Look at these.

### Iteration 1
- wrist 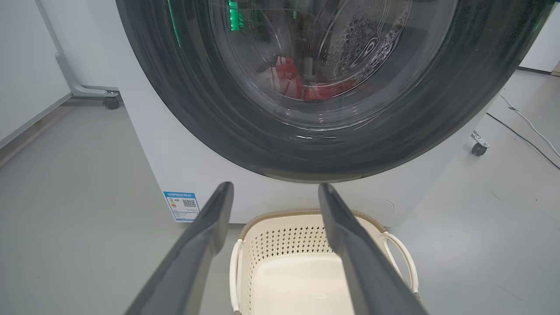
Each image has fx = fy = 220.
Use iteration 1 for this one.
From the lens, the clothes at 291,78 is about 368 mm away.

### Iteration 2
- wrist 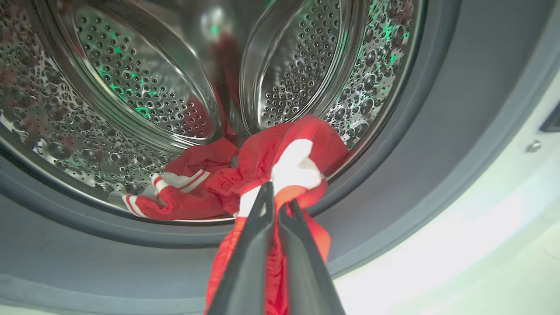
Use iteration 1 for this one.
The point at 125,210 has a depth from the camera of 539 mm.
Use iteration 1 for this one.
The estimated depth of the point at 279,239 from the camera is 438 mm.
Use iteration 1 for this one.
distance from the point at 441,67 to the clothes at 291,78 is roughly 214 mm
